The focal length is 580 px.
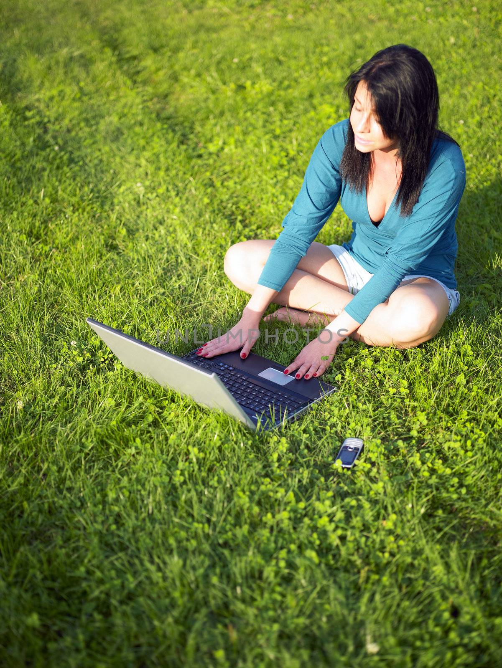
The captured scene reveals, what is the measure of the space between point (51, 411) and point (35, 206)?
2.22 metres

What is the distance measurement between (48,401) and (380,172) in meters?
1.95

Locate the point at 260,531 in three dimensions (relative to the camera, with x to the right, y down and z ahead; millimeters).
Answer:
(34, 703, 2061)

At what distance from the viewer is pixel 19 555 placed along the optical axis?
202cm

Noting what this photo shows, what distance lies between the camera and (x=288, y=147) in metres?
5.09

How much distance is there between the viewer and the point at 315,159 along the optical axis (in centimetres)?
294

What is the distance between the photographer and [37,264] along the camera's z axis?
3779mm

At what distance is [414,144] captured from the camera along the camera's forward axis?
2537mm

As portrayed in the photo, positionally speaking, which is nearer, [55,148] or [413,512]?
[413,512]

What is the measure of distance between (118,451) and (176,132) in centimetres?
382

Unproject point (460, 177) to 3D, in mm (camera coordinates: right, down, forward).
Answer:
(969, -723, 2678)

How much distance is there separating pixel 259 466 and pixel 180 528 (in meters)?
0.40

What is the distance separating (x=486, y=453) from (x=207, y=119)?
4.45 metres

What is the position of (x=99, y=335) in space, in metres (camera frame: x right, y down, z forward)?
(-0.67, 0.01, 2.57)

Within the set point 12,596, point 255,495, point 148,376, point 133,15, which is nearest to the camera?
point 12,596

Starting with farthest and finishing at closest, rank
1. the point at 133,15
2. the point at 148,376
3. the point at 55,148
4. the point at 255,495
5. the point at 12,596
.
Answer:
1. the point at 133,15
2. the point at 55,148
3. the point at 148,376
4. the point at 255,495
5. the point at 12,596

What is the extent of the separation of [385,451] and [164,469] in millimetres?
909

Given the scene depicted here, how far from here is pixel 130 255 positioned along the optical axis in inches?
154

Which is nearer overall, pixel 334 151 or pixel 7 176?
pixel 334 151

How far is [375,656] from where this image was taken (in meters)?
1.68

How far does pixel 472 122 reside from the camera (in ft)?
16.9

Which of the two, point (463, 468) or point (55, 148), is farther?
point (55, 148)

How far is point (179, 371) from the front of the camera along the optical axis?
226cm
